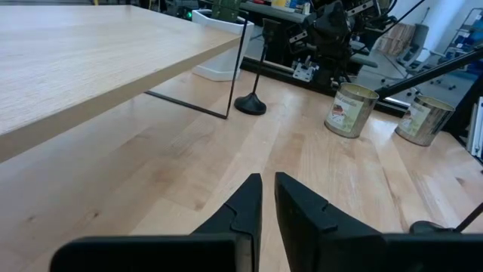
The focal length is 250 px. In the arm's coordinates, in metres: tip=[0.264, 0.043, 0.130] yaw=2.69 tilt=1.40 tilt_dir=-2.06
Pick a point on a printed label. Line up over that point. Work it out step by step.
Printed label: at (343, 115)
Spot straight below the gripper: below the picture
Gap right in the picture ≈ 0.207 m
Gap up in the picture ≈ 0.348 m
Picture right, in the arm's axes = (cos(yaw), sin(yaw)) = (cos(2.69), sin(2.69)) = (-0.900, 0.436)
Picture up, in the arm's axes = (-sin(yaw), cos(yaw)) = (-0.436, -0.900)
Move = gap right * picture right + gap up * picture up = 0.207 * (-0.900, 0.436) + 0.348 * (-0.436, -0.900) = (-0.338, -0.223) m
Target = tip + move = (0.264, 0.043) + (-0.338, -0.223) = (-0.074, -0.180) m
Distance to move = sqrt((-0.338)^2 + (-0.223)^2) = 0.405 m
Lined up to begin with (within 0.02 m)? 0.405 >= 0.02, so no
